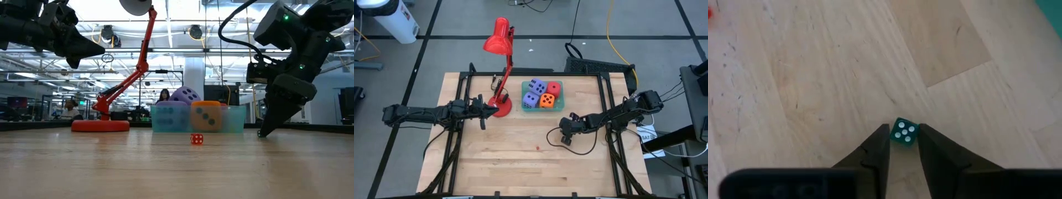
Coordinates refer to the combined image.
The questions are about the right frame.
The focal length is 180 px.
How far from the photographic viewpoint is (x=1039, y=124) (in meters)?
0.106

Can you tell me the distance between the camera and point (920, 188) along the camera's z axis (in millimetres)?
105

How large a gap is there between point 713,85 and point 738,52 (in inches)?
1.09

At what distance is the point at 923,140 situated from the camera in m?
0.092

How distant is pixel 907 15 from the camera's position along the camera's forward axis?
0.122 metres

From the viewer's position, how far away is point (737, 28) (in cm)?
12.7

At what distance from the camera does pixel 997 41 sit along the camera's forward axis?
0.382 feet

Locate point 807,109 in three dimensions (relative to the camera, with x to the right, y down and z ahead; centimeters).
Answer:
(-5.1, 0.6, 11.6)

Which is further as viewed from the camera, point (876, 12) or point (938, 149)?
point (876, 12)

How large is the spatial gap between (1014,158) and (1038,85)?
0.155 feet

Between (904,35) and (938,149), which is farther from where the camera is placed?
(904,35)

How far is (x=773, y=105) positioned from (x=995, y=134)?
0.141 metres

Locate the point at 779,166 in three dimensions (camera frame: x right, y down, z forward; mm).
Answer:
(-66, 41, 110)

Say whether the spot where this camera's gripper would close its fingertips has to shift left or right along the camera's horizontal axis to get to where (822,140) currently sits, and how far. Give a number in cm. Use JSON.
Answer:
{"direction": "left", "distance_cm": 5.0}

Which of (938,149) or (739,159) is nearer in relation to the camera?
(938,149)

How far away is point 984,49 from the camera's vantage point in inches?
4.56

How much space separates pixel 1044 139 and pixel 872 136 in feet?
0.333

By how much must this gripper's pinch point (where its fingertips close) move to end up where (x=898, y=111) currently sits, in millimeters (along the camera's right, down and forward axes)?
(-2, -11, 3)

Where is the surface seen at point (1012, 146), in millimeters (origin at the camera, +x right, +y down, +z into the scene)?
(74, 27, 104)

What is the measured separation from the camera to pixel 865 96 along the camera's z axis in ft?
0.378

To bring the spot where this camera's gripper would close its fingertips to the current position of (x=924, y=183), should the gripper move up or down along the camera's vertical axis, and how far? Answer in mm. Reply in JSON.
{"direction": "down", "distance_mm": 31}

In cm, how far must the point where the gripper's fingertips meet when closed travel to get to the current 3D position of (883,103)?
2.1

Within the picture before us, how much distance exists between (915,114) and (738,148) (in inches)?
4.54

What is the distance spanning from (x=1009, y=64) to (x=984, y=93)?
25 millimetres

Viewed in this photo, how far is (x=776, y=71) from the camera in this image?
0.399ft
